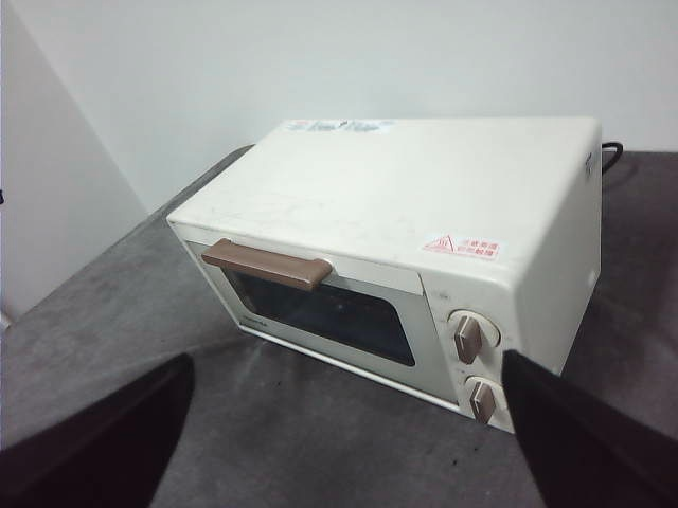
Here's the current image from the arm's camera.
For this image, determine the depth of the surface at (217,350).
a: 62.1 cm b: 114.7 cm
a
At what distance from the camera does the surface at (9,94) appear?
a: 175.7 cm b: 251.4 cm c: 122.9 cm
c
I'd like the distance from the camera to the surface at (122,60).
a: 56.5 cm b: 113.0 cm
b
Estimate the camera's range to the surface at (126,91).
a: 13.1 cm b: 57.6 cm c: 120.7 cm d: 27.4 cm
c
